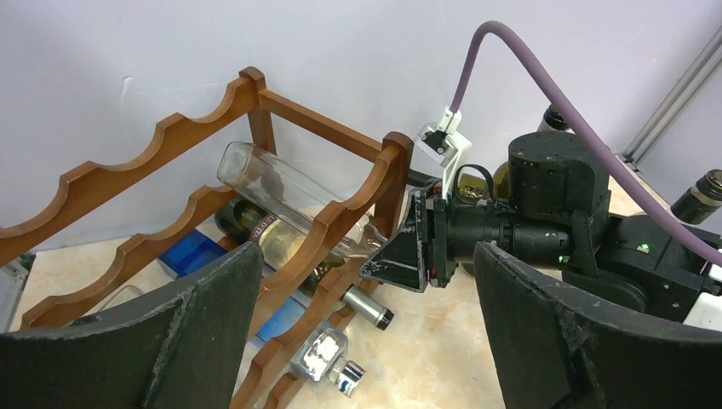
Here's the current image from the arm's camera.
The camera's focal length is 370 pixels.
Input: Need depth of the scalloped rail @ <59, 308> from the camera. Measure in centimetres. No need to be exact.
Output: 36 cm.
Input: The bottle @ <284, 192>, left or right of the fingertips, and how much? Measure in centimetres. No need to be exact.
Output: Left: 11 cm.
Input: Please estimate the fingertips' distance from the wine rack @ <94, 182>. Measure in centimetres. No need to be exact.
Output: 30 cm.
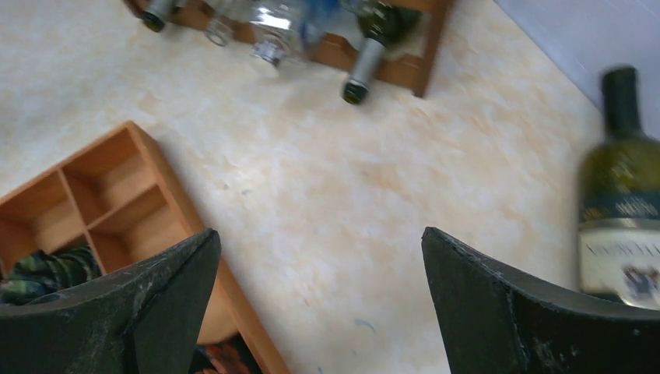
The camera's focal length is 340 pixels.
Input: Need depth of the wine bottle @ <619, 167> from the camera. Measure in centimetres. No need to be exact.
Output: 29 cm.
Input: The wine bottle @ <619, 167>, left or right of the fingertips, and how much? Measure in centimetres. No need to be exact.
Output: Right: 26 cm.
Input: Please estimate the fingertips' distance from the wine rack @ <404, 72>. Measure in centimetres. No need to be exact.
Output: 29 cm.
